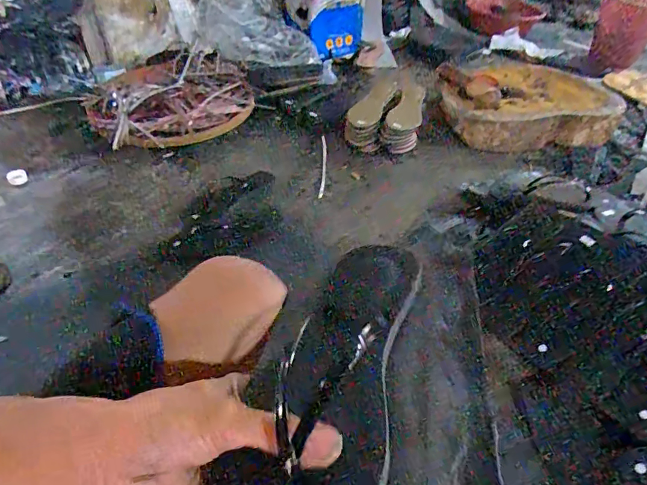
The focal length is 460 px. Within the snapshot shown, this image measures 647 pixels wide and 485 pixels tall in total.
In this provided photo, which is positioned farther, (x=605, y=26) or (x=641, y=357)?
(x=605, y=26)

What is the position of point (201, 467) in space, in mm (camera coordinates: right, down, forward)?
(-67, 124, 252)

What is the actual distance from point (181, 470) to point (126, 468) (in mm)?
28

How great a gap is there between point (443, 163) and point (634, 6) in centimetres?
138.8

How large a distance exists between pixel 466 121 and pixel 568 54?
3.498ft

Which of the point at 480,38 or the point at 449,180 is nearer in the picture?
the point at 449,180

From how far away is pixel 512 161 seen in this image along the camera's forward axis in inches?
53.52

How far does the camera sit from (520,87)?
144.8 centimetres

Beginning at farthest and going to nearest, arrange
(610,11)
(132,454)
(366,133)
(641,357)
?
(610,11) → (366,133) → (641,357) → (132,454)

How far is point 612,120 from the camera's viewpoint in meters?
1.331

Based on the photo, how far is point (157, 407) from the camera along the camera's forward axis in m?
0.261

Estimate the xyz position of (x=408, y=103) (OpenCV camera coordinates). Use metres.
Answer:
(0.231, -0.377, 1.248)

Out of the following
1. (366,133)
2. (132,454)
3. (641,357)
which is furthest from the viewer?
(366,133)

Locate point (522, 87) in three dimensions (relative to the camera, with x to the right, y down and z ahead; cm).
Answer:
(62.7, -48.7, 144.3)

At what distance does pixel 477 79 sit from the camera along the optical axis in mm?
1450

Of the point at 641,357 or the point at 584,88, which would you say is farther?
the point at 584,88

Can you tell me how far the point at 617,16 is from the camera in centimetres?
199.5

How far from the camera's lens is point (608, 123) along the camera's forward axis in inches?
52.45

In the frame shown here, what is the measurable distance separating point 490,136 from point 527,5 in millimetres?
1080

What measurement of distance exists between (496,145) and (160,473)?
1316mm

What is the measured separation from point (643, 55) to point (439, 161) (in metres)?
1.371

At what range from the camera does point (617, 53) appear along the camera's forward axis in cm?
204.3

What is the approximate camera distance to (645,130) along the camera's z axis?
1.356m
